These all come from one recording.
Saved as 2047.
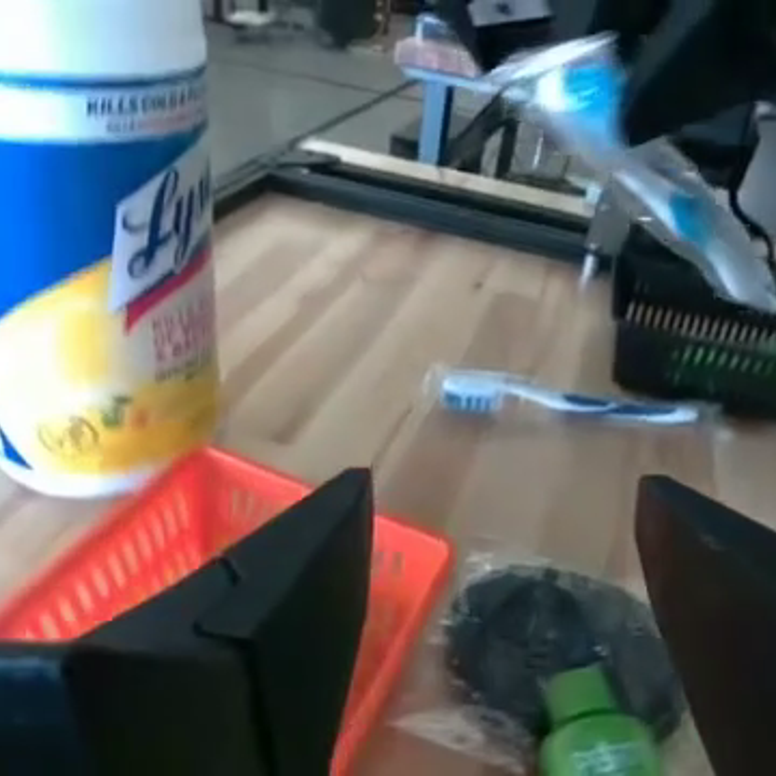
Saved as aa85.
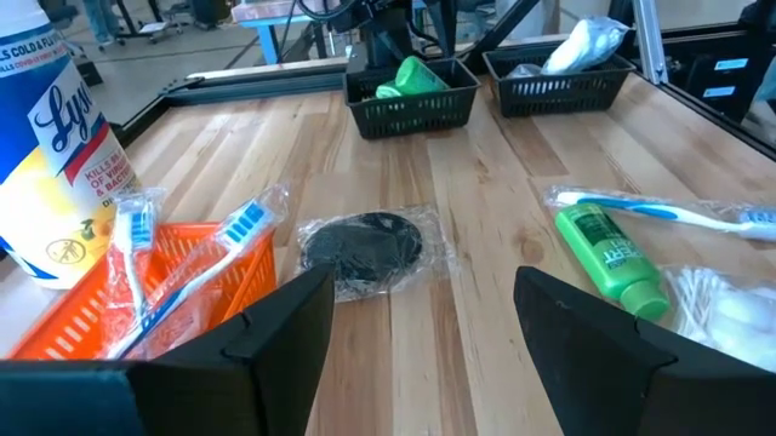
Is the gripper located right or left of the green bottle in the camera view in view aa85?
left
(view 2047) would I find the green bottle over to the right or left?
right
